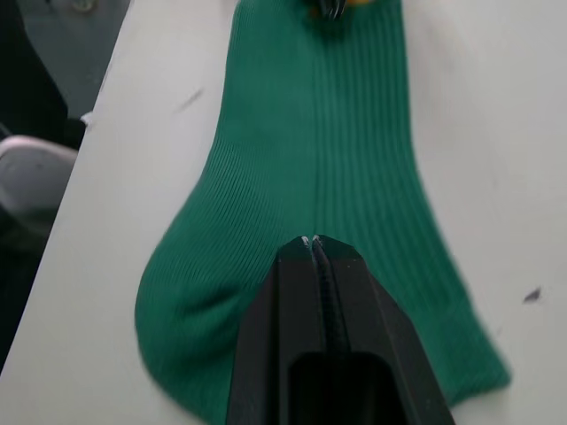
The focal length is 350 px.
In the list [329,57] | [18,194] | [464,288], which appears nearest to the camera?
[464,288]

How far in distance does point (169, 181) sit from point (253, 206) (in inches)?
1.76

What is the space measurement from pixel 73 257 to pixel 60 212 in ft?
0.07

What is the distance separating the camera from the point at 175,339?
0.264 feet

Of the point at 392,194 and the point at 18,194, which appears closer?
the point at 392,194

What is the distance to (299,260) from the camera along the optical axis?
73mm

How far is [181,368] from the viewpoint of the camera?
0.261ft

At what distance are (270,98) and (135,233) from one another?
0.239 feet

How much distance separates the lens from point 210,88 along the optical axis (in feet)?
0.53

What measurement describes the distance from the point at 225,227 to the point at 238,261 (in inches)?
0.49

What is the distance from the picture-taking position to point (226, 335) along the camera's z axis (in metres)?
0.08

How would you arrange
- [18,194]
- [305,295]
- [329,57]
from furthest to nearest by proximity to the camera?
[18,194]
[329,57]
[305,295]

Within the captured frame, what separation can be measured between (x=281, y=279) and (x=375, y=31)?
137 mm

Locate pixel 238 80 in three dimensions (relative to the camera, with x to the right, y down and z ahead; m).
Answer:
(-0.019, -0.054, 0.144)

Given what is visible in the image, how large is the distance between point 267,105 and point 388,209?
0.06m

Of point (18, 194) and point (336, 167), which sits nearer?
point (336, 167)

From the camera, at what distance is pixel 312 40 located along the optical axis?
15.5 cm

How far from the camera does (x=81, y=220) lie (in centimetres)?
13.1

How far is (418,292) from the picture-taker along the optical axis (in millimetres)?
102

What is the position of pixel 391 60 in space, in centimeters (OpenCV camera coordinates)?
(4.8, -6.7, 15.4)

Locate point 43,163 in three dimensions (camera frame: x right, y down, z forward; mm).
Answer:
(-190, -37, 272)

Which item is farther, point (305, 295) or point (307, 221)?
point (307, 221)

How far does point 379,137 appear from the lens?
13.4cm
